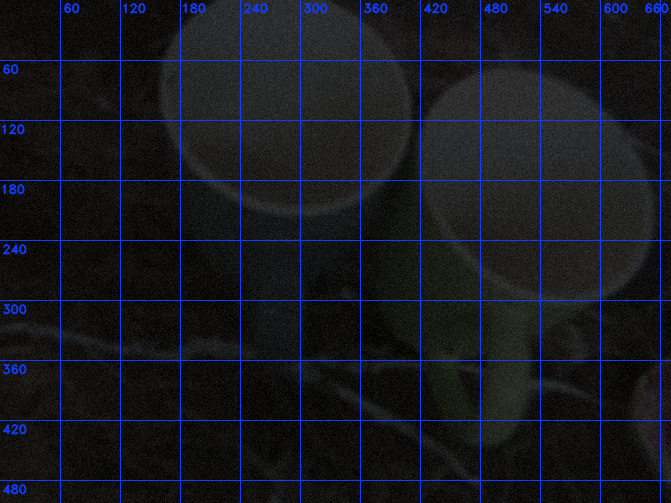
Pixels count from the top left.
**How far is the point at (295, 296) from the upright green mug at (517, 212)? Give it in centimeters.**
11.6 cm

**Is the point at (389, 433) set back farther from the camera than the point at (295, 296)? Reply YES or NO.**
YES

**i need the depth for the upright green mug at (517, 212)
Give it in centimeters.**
24.3 cm

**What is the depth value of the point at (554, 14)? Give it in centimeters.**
37.8 cm

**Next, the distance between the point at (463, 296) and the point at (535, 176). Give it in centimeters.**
7.1 cm

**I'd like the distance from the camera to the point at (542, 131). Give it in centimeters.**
21.9 cm

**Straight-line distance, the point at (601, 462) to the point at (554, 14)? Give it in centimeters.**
26.1 cm

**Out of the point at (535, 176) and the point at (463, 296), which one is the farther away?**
the point at (535, 176)

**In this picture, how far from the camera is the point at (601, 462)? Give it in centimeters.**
26.6 cm

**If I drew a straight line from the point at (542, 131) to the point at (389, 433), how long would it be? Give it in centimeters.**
13.3 cm

